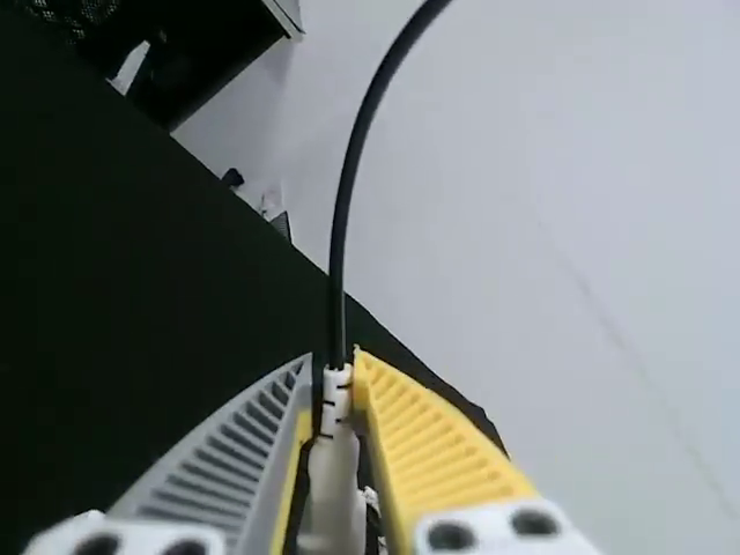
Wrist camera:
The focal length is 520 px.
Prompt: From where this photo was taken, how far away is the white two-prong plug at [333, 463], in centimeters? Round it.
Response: It's about 12 cm away.

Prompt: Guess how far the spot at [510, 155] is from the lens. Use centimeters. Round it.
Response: It's about 94 cm away.

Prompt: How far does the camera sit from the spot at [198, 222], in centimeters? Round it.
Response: Roughly 42 cm.

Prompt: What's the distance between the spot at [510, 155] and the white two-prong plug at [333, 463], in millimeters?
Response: That's roughly 906 mm.

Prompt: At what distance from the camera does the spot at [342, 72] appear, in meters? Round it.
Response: Depth: 1.29 m.

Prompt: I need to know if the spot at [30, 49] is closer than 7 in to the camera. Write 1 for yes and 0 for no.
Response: 0

